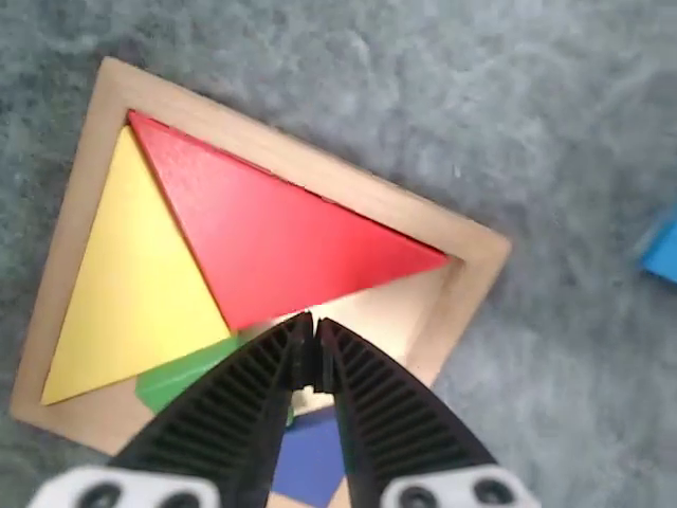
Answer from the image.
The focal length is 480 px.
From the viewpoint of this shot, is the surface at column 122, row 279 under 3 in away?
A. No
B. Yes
A
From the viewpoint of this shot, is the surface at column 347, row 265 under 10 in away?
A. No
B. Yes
B
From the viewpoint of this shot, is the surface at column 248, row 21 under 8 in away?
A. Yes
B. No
A
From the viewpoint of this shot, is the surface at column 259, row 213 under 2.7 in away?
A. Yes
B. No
B
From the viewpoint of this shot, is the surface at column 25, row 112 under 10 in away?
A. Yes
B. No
A
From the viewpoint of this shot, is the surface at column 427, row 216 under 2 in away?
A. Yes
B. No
B
